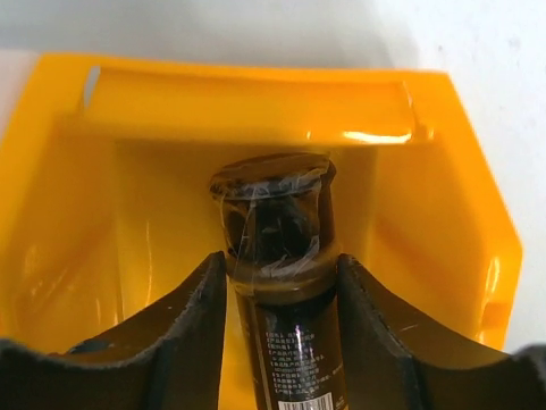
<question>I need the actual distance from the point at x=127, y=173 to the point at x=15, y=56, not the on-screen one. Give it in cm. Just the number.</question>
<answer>5.3</answer>
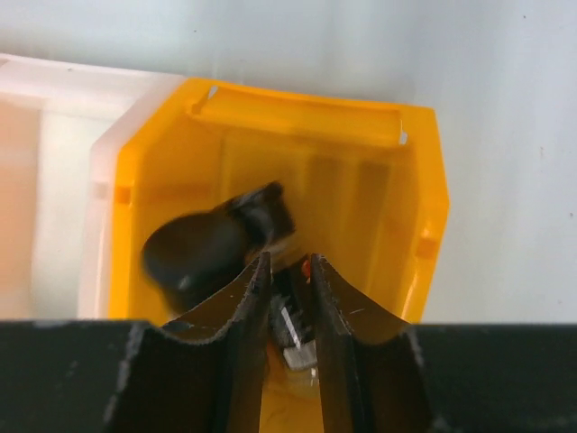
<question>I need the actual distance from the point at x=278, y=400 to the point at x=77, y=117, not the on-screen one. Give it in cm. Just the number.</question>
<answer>20.4</answer>
